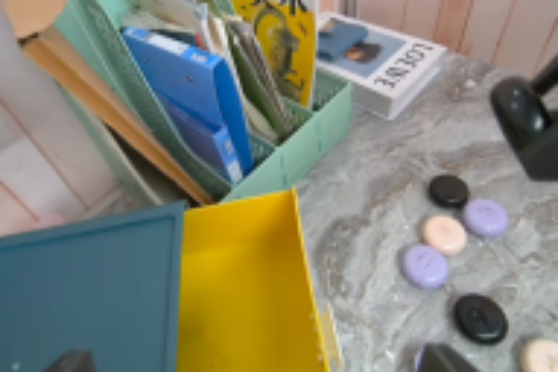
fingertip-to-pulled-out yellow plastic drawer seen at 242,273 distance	18.9 cm
